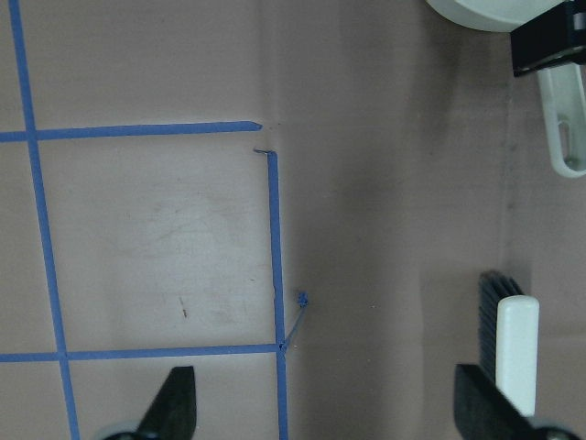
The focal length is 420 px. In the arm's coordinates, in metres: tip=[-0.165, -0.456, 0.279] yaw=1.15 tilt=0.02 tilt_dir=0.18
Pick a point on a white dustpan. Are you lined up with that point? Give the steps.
White dustpan: at (497, 16)
Going straight down, the gripper lands at: (305, 240)
Error right in the image ≈ 0.186 m
Error up in the image ≈ 0.215 m
Image right, in the arm's axes = (cos(yaw), sin(yaw)) = (cos(1.15), sin(1.15)) = (0.408, 0.913)
Image up, in the arm's axes = (-sin(yaw), cos(yaw)) = (-0.913, 0.408)
Move = error right × image right + error up × image up = 0.186 × (0.408, 0.913) + 0.215 × (-0.913, 0.408) = (-0.120, 0.258) m
Goal = tip + move = (-0.165, -0.456) + (-0.120, 0.258) = (-0.285, -0.198) m
Length of the move = √((-0.120)² + 0.258²) = 0.285 m
Lined up (within 0.02 m)? 0.285 ≥ 0.02, so no
